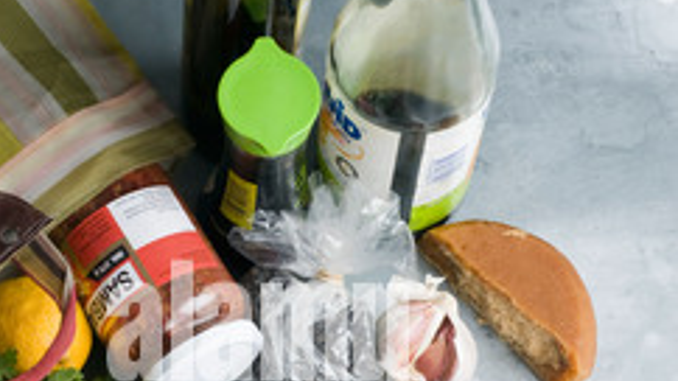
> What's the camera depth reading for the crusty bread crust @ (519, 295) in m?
Its depth is about 1.25 metres.
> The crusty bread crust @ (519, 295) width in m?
Just about 0.06 metres.
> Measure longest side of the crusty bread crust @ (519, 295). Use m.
It measures roughly 0.11 metres.
